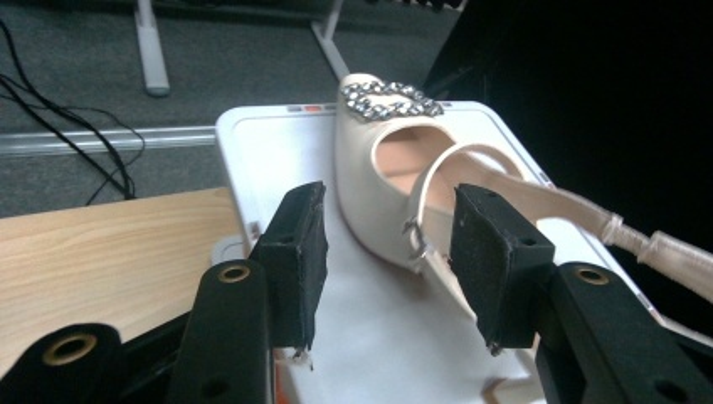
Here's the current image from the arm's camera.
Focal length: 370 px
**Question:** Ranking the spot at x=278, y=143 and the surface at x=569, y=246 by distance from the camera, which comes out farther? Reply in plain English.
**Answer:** The surface at x=569, y=246, by depth.

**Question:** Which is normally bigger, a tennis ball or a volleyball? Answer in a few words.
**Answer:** A volleyball

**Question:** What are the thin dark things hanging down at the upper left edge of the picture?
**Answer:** Black cables

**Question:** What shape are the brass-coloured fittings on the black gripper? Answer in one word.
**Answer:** Round

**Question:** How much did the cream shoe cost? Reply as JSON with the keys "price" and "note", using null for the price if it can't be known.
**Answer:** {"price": null, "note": "The photo doesn't show what the shoe cost."}

